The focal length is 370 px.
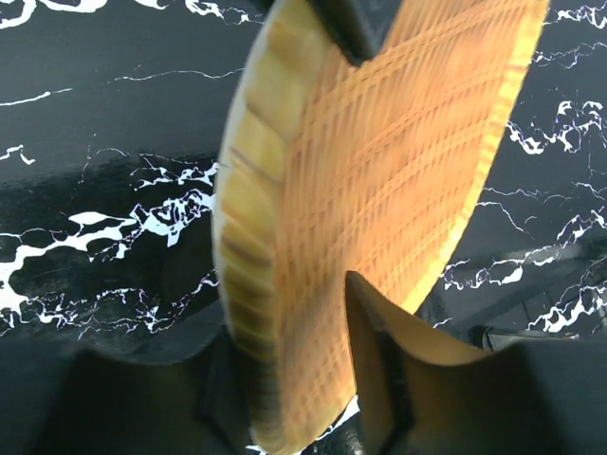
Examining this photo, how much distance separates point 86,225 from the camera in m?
0.186

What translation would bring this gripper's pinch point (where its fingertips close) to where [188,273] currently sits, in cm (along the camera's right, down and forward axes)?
(-6.3, 0.3, 5.2)

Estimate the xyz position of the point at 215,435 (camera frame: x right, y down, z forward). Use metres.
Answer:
(-0.019, 0.043, 0.077)

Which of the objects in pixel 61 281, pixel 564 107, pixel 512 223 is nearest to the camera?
pixel 61 281

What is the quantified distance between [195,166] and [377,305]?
0.149 meters

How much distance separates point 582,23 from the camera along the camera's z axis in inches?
15.99

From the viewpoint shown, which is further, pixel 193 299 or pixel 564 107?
pixel 564 107

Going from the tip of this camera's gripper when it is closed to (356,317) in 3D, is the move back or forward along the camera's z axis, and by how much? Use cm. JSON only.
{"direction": "back", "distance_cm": 3.1}

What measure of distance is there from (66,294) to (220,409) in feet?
0.451

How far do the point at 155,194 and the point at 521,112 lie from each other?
1.057 ft

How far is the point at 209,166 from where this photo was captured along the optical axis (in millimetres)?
216

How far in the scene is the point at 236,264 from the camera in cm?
7.5

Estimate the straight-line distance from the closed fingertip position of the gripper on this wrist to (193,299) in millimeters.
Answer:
80

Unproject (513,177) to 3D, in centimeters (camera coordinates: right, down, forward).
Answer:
(17.8, -4.6, 31.7)

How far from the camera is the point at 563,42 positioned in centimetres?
38.5

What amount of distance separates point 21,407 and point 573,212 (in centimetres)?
41.4

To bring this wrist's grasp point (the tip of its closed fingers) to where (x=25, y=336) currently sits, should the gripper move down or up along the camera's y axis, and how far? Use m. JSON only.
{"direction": "down", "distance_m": 0.029}

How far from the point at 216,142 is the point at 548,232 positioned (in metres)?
0.290

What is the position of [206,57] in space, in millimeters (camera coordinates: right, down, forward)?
(-62, -107, 227)

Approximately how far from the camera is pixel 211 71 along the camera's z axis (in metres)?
0.227

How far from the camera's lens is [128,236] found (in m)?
0.193

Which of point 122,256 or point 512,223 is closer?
point 122,256

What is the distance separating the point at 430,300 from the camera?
26.0 centimetres

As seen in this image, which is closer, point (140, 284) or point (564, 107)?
point (140, 284)

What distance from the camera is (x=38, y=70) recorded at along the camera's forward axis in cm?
19.0

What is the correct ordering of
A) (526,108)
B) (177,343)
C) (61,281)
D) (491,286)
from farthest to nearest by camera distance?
(526,108) > (491,286) > (61,281) > (177,343)

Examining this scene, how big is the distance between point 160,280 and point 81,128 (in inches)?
3.54
